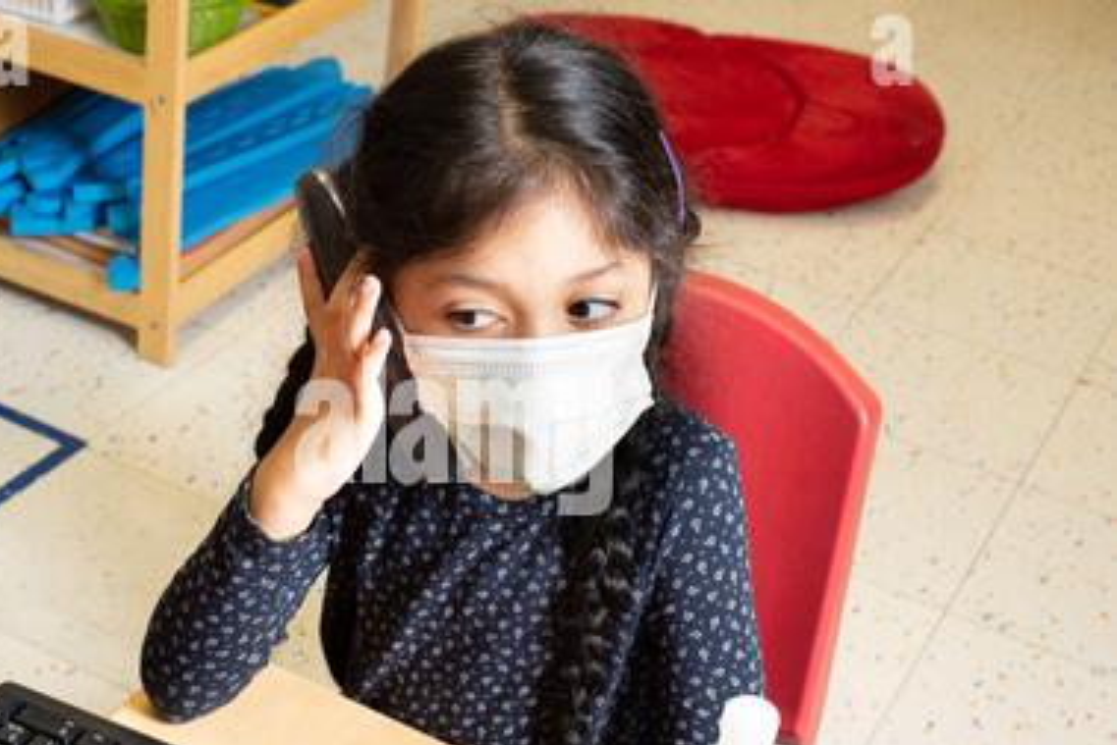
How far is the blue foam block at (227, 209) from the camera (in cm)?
280.1
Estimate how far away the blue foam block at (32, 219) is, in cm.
272.1
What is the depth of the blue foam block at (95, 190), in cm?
272.3
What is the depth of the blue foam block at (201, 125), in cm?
295.5
